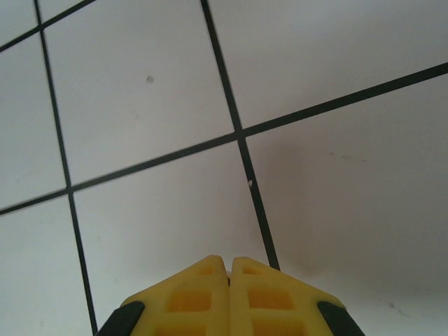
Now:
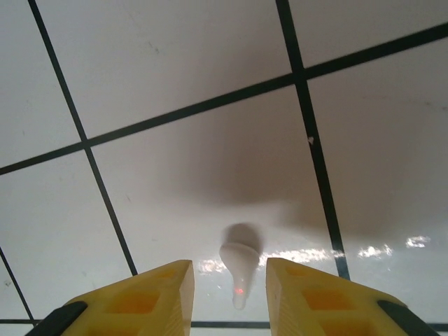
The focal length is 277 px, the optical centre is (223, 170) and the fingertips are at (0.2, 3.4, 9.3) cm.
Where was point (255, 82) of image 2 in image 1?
[208, 139]
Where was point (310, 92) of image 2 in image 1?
[248, 146]
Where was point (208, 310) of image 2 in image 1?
out of view
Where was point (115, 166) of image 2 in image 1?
[91, 209]
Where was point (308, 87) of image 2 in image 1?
[246, 142]
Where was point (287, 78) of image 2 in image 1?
[231, 136]
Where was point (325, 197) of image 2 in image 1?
[263, 230]
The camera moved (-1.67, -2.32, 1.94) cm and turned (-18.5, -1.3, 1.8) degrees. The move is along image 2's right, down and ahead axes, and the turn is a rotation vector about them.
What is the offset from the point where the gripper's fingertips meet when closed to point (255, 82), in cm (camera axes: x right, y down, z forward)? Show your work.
Match in image 1: (208, 139)
Lens distortion: small
With the camera's turn undone = (208, 139) rotated by (18.5, 1.3, -1.8) degrees = (211, 42)
Shift in x = 211 - 255 = -44 px
Pixels from centre = 211 - 223 = -12 px
Depth = (focal length * move right - pixels from centre * move ahead) / shift = (277 * (-1.67) - (-12) * 1.94) / (-44) = (-462.59 - (-23.28)) / (-44) = -439.31 / (-44) = 10.0 cm
Right of the camera = (x - centre x) * depth / focal length = (255 - 223) * 10.0 / 277 = 1.2 cm
Down from the camera = (y - centre y) * depth / focal length = (82 - 170) * 10.0 / 277 = -3.2 cm
Offset = (right, down, depth) - fingertips = (1.2, -3.2, 10.0) - (0.2, 3.4, 9.3) = (1.0, -6.6, 0.7) cm
Would the fingertips close on that exact spot? no
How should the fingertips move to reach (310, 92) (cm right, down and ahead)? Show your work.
Match in image 1: (248, 146)
Lens distortion: small
With the camera's turn undone = (248, 146) rotated by (18.5, 1.3, -1.8) degrees = (255, 49)
Shift in x = 255 - 310 = -55 px
Pixels from centre = 255 - 223 = 32 px
Depth = (focal length * move right - pixels from centre * move ahead) / shift = (277 * (-1.67) - 32 * 1.94) / (-55) = (-462.59 - 62.08) / (-55) = -524.67 / (-55) = 9.5 cm
Right of the camera = (x - centre x) * depth / focal length = (310 - 223) * 9.5 / 277 = 3.0 cm
Down from the camera = (y - centre y) * depth / focal length = (92 - 170) * 9.5 / 277 = -2.7 cm
Offset = (right, down, depth) - fingertips = (3.0, -2.7, 9.5) - (0.2, 3.4, 9.3) = (2.8, -6.1, 0.2) cm
Would the fingertips close on that exact spot? no
